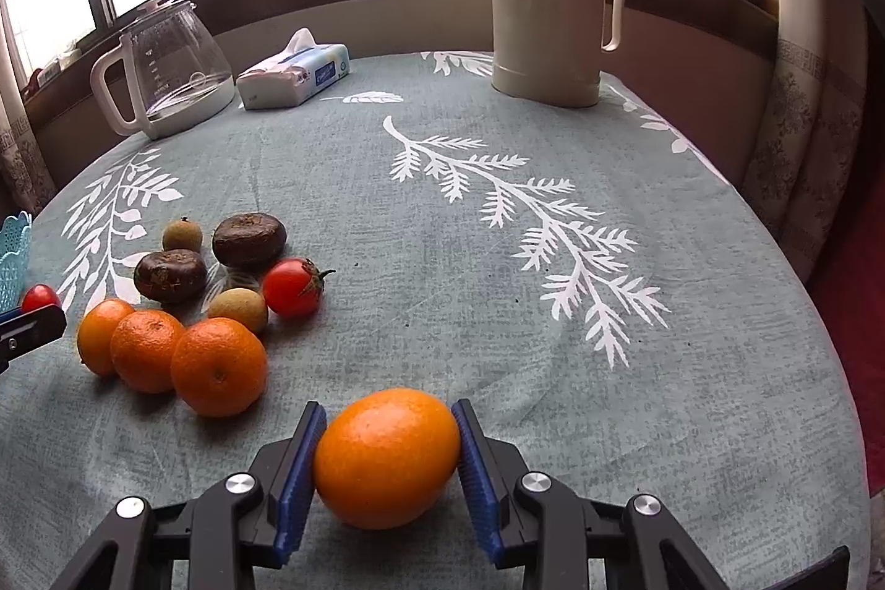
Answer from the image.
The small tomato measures 2.8 cm across.
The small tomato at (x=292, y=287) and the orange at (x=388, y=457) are 9.9 cm apart.
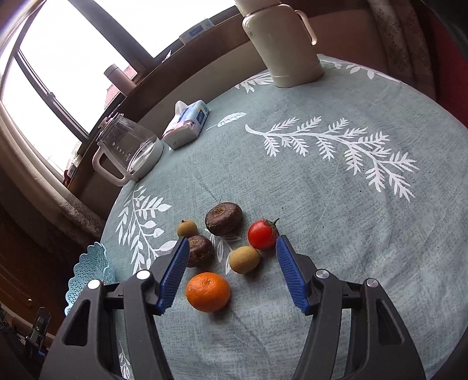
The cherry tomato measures 2.8 cm across.
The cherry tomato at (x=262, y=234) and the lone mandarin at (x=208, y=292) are 6.9 cm apart.
